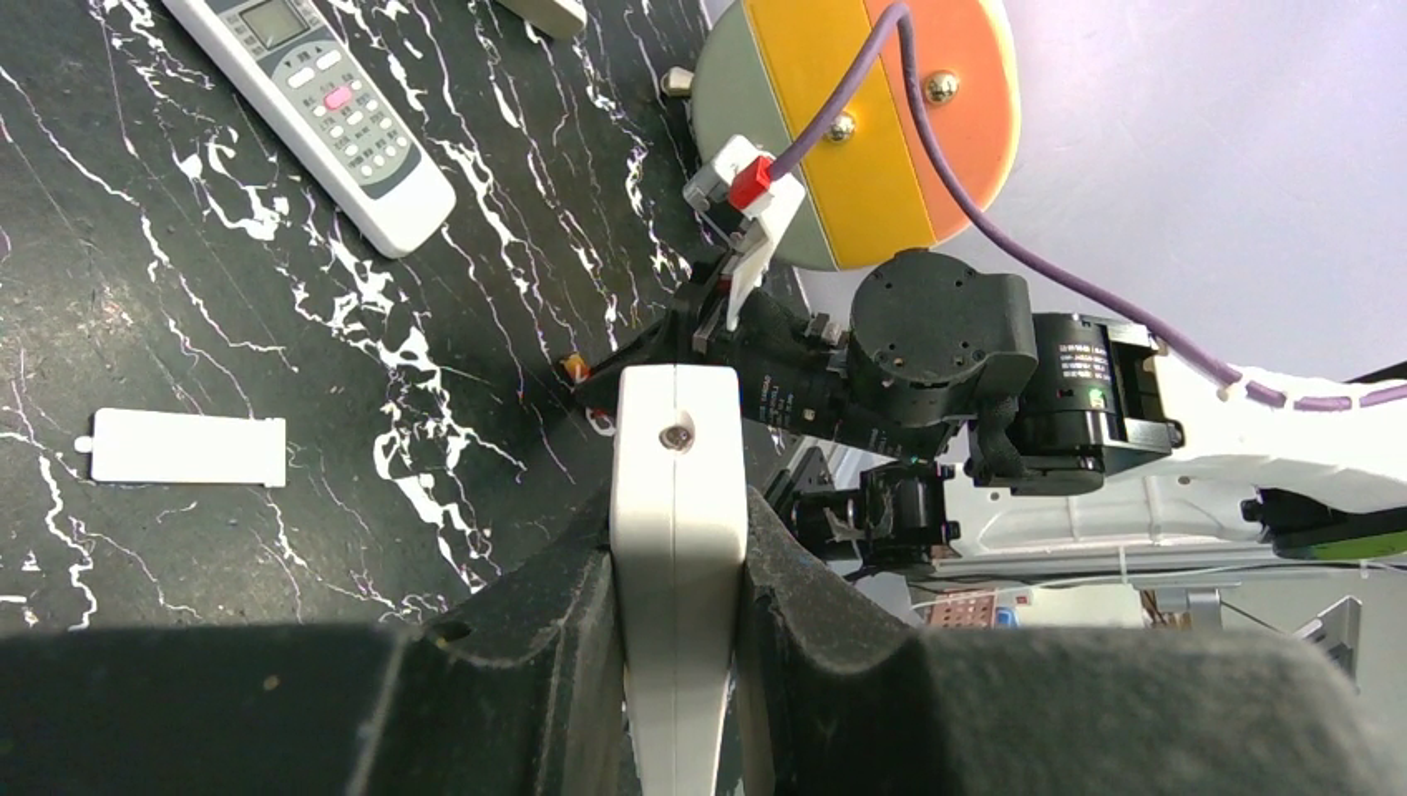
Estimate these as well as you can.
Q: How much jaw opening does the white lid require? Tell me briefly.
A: Just about 2.5 cm.
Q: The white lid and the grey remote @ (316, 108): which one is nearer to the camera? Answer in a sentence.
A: It looks like the white lid is nearer.
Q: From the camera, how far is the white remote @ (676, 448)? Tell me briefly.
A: Approximately 11.4 cm.
